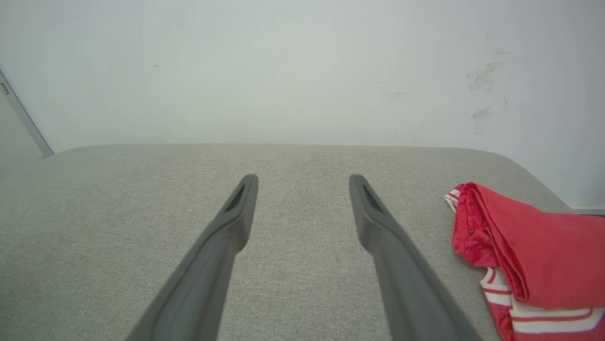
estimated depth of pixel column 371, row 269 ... 24 cm
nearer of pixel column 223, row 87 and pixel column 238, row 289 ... pixel column 238, row 289
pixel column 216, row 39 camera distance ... 57 cm
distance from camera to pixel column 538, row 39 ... 47 cm
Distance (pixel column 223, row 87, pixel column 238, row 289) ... 55 cm
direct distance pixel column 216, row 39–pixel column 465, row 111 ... 65 cm
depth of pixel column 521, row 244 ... 21 cm
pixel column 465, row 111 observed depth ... 57 cm
